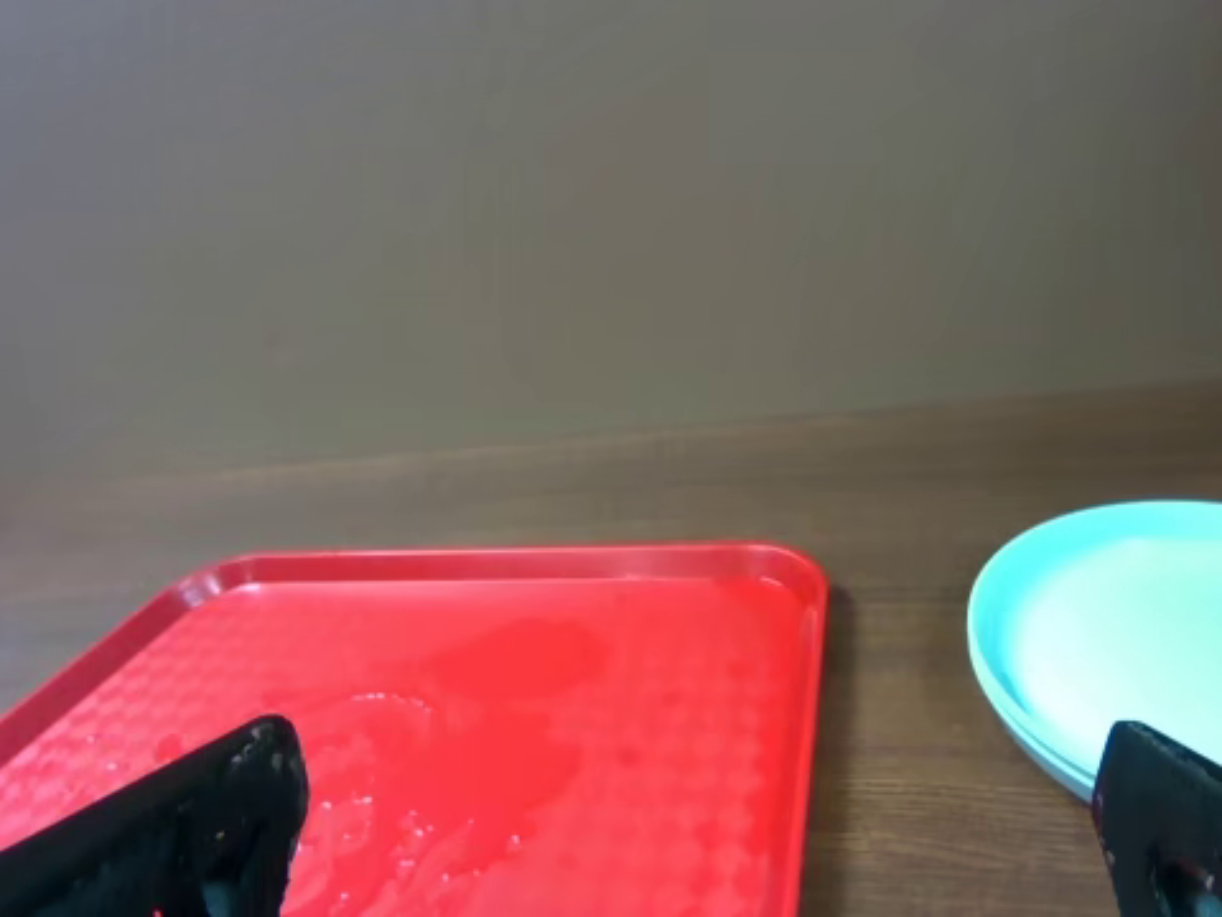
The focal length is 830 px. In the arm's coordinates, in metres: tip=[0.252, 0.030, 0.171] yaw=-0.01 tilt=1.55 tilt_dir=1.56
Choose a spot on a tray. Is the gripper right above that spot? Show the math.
Tray: pixel (546, 699)
Where the gripper would land: below the image
Error right in the image ≈ -0.101 m
Error up in the image ≈ 0.226 m
Image right, in the arm's axes = (cos(yaw), sin(yaw)) = (cos(-0.01), sin(-0.01)) = (1.000, -0.010)
Image up, in the arm's axes = (-sin(yaw), cos(yaw)) = (0.010, 1.000)
Move = error right × image right + error up × image up = -0.101 × (1.000, -0.010) + 0.226 × (0.010, 1.000) = (-0.099, 0.227) m
Target = tip + move = (0.252, 0.030) + (-0.099, 0.227) = (0.153, 0.257) m
Length of the move = √((-0.099)² + 0.227²) = 0.248 m
Lined up (within 0.02 m)? 0.248 ≥ 0.02, so no
